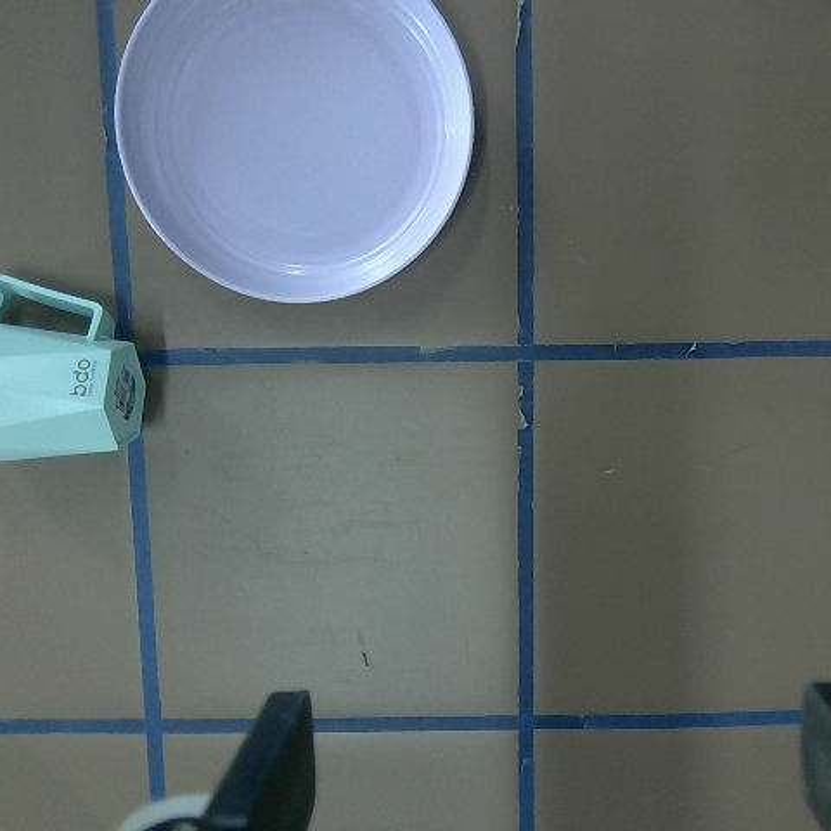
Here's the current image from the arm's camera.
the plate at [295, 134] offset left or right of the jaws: 12.8 cm left.
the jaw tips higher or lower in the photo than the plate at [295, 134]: Lower.
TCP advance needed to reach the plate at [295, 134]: 32.9 cm.
